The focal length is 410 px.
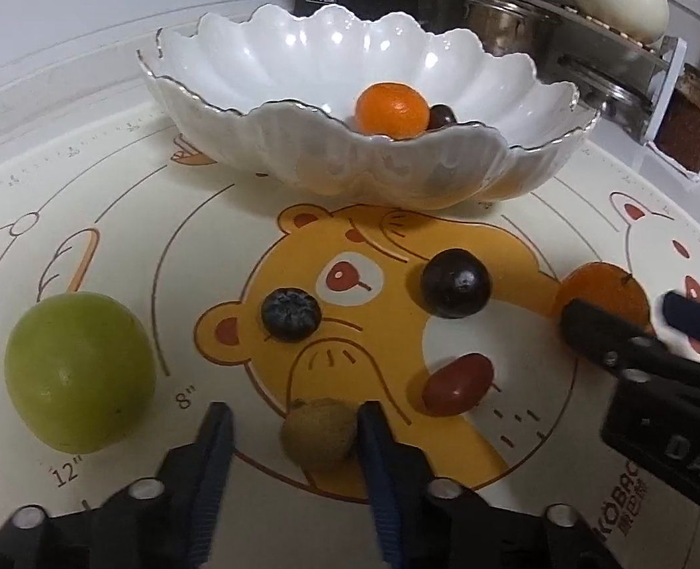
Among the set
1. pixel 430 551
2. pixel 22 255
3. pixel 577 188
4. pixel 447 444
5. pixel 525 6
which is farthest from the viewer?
pixel 525 6

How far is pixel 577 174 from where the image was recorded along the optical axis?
0.970 ft

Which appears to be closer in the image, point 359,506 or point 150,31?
point 359,506

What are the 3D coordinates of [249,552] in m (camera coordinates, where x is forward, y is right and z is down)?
(0.096, -0.027, 0.077)

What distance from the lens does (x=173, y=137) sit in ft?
0.816

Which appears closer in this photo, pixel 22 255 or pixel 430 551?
pixel 430 551

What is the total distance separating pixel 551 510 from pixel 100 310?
12.3cm

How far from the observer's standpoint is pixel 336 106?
28.7 centimetres

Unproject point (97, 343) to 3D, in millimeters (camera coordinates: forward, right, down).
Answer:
(91, -66, 15)

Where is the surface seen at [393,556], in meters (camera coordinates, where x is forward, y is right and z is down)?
(0.067, 0.010, 0.053)

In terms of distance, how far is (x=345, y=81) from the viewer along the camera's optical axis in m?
0.316

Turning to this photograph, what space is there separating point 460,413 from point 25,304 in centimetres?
18.8

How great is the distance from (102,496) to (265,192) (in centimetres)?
16.6

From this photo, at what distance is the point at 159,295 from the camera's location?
0.155 metres

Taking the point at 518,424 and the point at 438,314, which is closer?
the point at 518,424

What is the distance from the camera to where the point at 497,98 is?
0.291 metres

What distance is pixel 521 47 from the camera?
18.60 inches

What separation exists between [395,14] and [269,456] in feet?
1.222

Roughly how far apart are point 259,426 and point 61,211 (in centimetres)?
17.0

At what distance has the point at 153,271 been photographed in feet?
0.537

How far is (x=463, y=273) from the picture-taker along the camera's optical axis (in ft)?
0.518

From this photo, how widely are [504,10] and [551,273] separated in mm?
448

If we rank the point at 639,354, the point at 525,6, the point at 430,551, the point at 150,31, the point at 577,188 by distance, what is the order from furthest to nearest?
the point at 525,6, the point at 150,31, the point at 577,188, the point at 639,354, the point at 430,551
